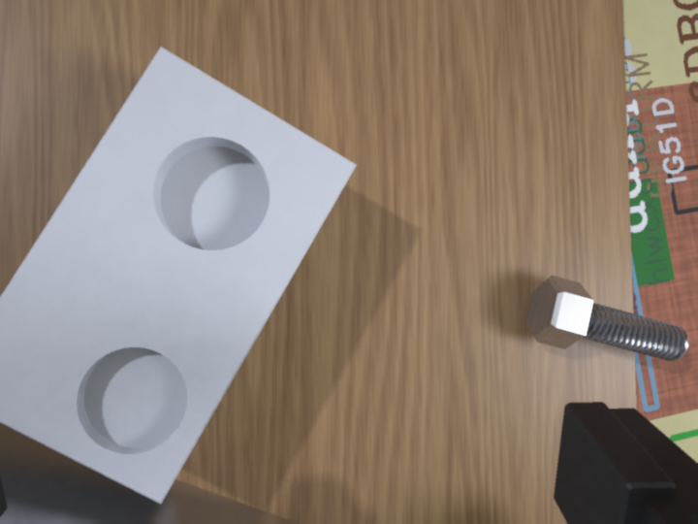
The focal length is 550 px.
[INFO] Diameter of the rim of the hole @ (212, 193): 2.9 cm
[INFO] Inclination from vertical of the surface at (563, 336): 30 deg
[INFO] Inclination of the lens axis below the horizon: 81 deg
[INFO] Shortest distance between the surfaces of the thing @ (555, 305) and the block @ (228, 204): 7.1 cm
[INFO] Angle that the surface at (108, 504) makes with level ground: 90 deg
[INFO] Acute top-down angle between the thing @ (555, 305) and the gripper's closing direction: 15 deg
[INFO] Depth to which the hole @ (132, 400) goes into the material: 0.5 cm
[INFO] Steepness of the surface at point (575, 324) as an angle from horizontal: 0 deg
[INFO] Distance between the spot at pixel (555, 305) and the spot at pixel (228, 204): 10.0 cm
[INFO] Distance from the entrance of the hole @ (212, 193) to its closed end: 1.0 cm
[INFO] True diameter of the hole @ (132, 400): 2.6 cm
